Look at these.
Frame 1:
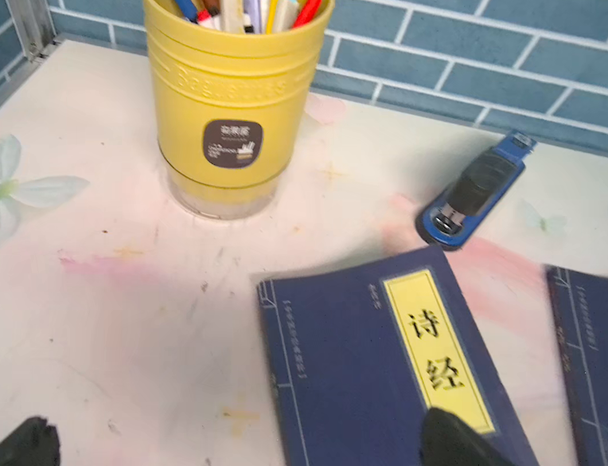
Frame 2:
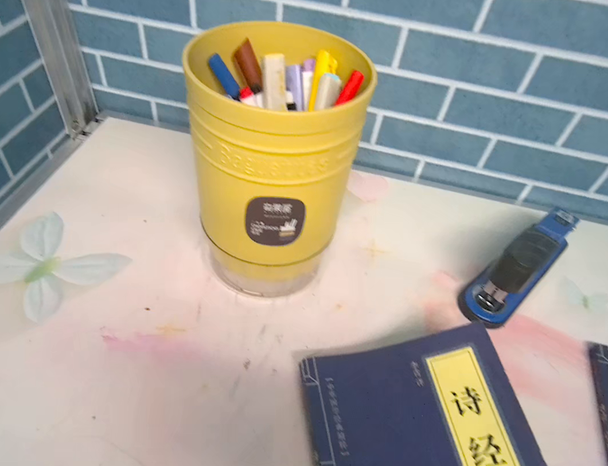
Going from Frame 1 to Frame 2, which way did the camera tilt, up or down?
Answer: up
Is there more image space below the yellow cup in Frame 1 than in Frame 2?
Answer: yes
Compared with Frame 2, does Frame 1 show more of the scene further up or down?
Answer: down
